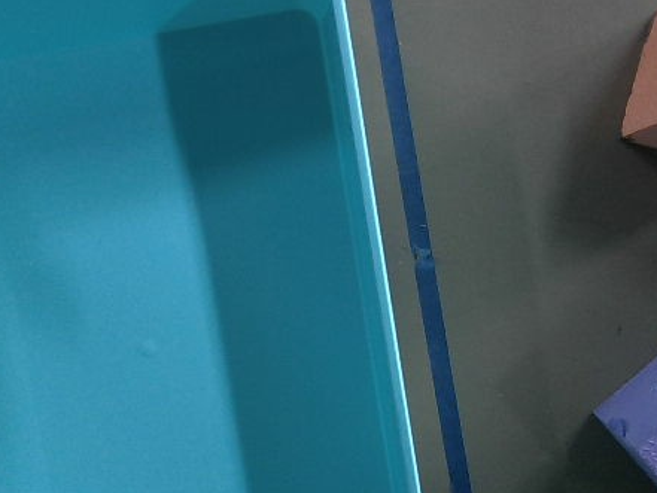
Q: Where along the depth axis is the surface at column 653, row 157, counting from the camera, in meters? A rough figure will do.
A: Estimated at 0.34 meters.
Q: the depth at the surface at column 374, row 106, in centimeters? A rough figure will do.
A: About 34 centimeters.
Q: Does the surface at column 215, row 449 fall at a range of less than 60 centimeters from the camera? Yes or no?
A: yes
